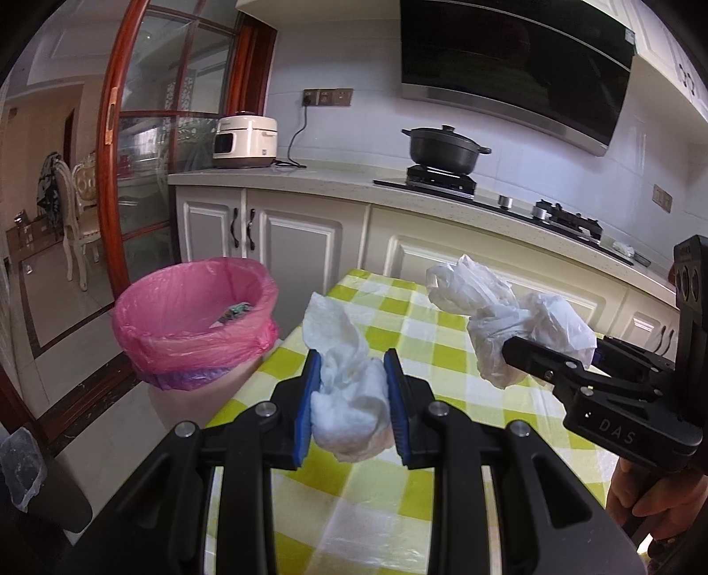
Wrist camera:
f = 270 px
Question: Tell me how much more distant the rice cooker seen at <246, 141> is than the bag seen at <500, 319>. (Unit: centimetres)
Answer: 72.1

Question: From the camera, how far is the pink liner seen at <194, 309> in centimetres?
Answer: 45.1

Question: Which is further into the scene, the green-and-white checked cloth seen at <398, 508> or the crumpled white paper towel seen at <345, 389>?
Answer: green-and-white checked cloth

Question: Could you work out the distance between the bag seen at <500, 319> and the black pot seen at <447, 146> in centimetres?
Answer: 68.5

